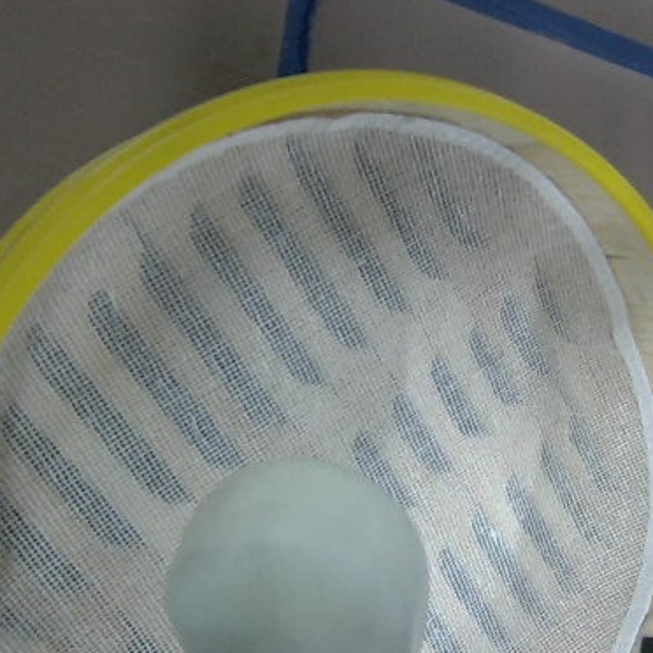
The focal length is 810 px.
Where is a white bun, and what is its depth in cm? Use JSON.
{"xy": [304, 622], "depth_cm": 16.8}
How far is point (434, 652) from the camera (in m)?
0.27
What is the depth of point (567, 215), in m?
0.24
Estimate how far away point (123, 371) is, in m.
0.20
